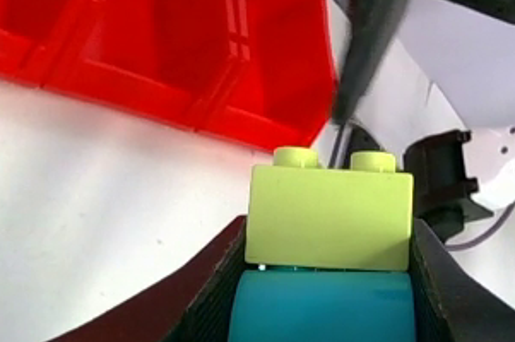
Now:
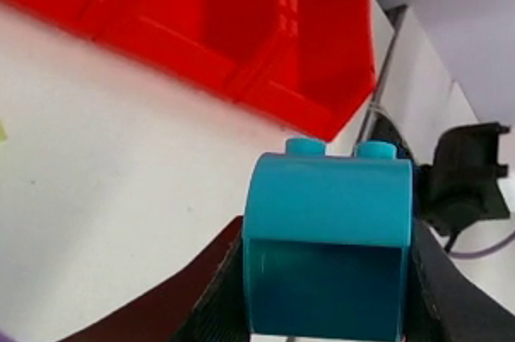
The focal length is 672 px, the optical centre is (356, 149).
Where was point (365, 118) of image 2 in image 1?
[339, 132]
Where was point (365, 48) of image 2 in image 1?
[326, 63]
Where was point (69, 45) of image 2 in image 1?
[19, 94]
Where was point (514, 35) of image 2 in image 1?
[484, 31]
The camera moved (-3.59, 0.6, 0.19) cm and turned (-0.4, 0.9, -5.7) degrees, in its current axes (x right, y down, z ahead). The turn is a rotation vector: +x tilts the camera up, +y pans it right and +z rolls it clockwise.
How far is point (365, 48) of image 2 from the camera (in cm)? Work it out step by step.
Match in image 1: (326, 63)
Lens distortion: small
With the camera's turn undone = (326, 63) rotated by (0.4, -0.9, 5.7) degrees = (324, 55)
Parallax in x = 324 − 365 = -41 px
Pixels from centre = 324 − 356 = -32 px
Depth = (focal length × move right − pixels from centre × move ahead) ÷ parallax = (672 × (-3.59) − (-32) × 0.19) ÷ (-41) = (-2412.48 − (-6.08)) ÷ (-41) = -2406.4 ÷ (-41) = 58.7 cm
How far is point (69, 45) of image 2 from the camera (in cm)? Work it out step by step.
Match in image 1: (19, 94)
Lens distortion: small
With the camera's turn undone = (19, 94) rotated by (0.4, -0.9, 5.7) degrees = (13, 55)
Parallax in x = 13 − 69 = -56 px
Pixels from centre = 13 − 356 = -343 px
Depth = (focal length × move right − pixels from centre × move ahead) ÷ parallax = (672 × (-3.59) − (-343) × 0.19) ÷ (-56) = (-2412.48 − (-65.17)) ÷ (-56) = -2347.31 ÷ (-56) = 41.9 cm
